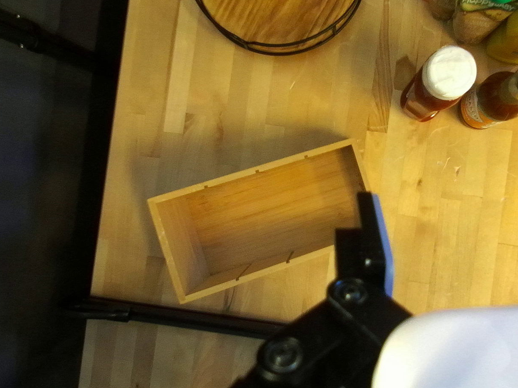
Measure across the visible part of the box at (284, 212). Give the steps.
Physical size ~ 27.1 cm
Opposite edges: (163, 251), (366, 187)
Size in pixels = sqrt((366 - 163)**2 + (251 - 187)**2) = 213 px
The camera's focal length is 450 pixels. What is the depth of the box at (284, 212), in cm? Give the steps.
Depth = focal length * physical size / size in pixels = 450 * 27.1 / 213 = 57.3 cm
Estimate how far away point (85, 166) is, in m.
0.817
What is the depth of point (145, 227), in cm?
63.0
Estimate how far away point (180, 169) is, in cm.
62.8
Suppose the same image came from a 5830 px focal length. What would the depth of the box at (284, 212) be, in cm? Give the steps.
Depth = focal length * physical size / size in pixels = 5830 * 27.1 / 213 = 741.8 cm
